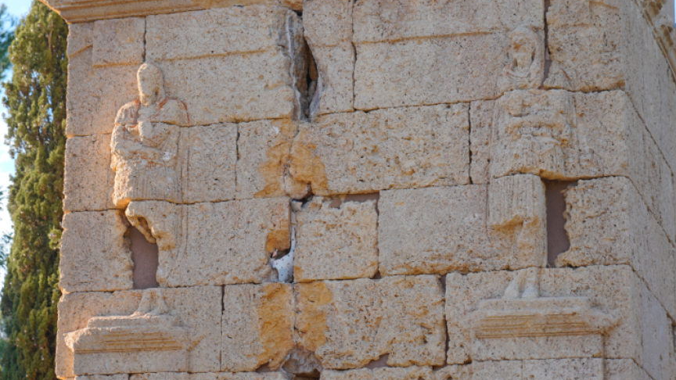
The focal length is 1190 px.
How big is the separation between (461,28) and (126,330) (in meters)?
2.52

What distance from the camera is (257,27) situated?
277 inches

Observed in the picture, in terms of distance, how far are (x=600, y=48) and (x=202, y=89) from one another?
2.29 metres

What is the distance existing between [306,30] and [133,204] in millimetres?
1425

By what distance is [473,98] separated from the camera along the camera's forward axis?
21.7 ft

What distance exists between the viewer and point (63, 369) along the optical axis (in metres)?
6.90

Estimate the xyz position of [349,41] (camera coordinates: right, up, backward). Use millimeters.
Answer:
(65, 860, -6886)

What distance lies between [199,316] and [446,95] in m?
1.85

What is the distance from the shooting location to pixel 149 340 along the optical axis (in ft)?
21.7

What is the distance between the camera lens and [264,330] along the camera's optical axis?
21.8 feet

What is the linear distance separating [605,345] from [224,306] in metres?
2.08

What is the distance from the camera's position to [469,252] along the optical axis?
644cm

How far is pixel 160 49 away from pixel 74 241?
4.13ft

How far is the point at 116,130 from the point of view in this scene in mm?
6959

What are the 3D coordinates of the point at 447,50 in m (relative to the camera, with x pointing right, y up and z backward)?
(0.61, 0.78, -6.72)

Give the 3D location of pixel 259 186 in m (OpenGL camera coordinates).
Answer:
(-0.45, 0.02, -6.81)

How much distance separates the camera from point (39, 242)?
1040 cm

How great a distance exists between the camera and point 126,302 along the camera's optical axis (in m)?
6.83
